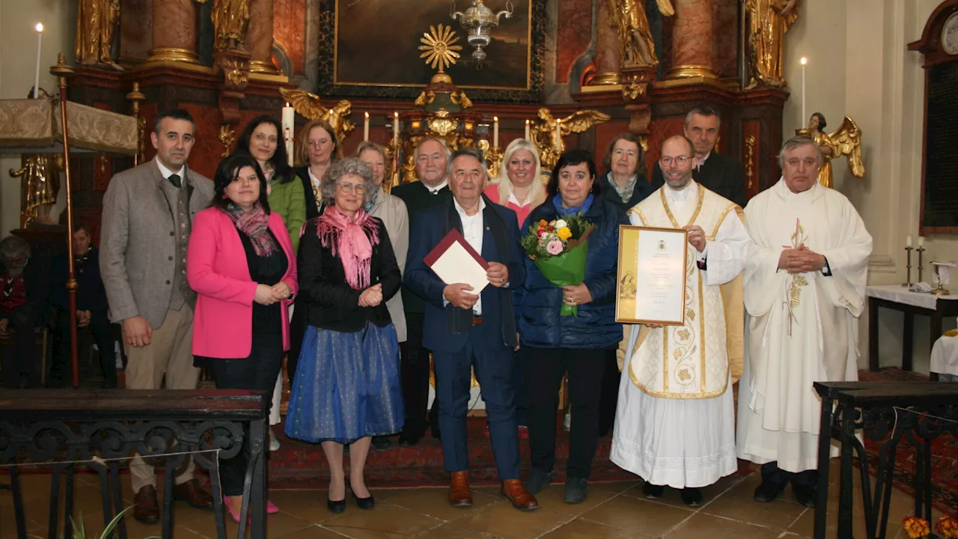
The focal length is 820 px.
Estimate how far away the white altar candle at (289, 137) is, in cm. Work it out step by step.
Opposite edges: (288, 103), (288, 163)
Real size ≈ 36.9 cm
Apparent size = 163 − 103 = 60 px
Distance = focal length × real size ÷ apparent size = 820 × 36.9 ÷ 60 = 504.3 cm
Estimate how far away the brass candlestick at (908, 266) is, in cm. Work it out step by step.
Opposite edges: (908, 245), (906, 286)
Real size ≈ 39.6 cm
Apparent size = √((908 − 906)² + (286 − 245)²) = 41 px
Distance = focal length × real size ÷ apparent size = 820 × 39.6 ÷ 41 = 792.0 cm
